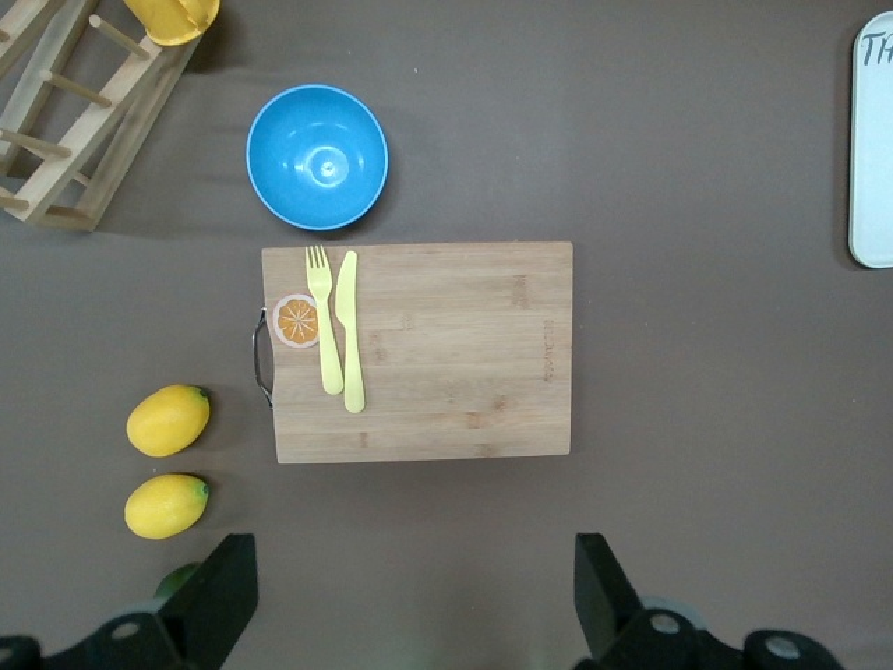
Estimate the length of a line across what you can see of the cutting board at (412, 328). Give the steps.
True size ≈ 23.5 cm
Opposite edges: (411, 245), (416, 460)
Apparent size = √((416 - 411)² + (460 - 245)²) = 215 px
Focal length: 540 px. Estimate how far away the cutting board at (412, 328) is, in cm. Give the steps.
Distance from the camera = focal length × true size / apparent size = 540 × 23.5 / 215 = 59.0 cm
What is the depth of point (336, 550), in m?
0.628
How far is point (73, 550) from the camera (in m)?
0.614
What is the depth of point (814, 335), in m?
0.615
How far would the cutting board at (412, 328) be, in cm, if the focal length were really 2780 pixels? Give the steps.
Distance from the camera = focal length × true size / apparent size = 2780 × 23.5 / 215 = 303.9 cm
